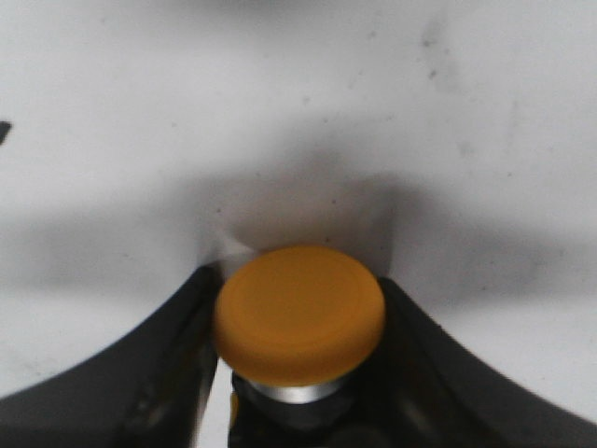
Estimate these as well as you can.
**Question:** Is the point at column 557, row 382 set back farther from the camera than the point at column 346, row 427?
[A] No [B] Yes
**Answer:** B

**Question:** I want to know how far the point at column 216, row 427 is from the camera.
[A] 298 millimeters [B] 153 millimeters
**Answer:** B

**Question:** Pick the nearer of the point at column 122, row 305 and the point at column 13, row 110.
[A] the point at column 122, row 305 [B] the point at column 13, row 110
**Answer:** B

